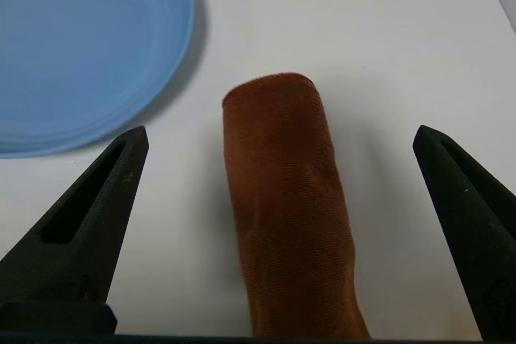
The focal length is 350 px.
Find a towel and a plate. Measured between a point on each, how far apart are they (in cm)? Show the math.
Towel: at (295, 243), depth ≈ 17.0 cm
Plate: at (46, 37), depth ≈ 24.0 cm
Offset in the image plane ≈ 20.5 cm
Depth offset = 24.0 - 17.0 = 7.0 cm
Total distance = √(offset in the image plane² + depth offset²) = √(20.5² + 7.0²) = 21.7 cm
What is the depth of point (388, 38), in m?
0.291
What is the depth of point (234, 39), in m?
0.267
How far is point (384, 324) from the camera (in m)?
0.217
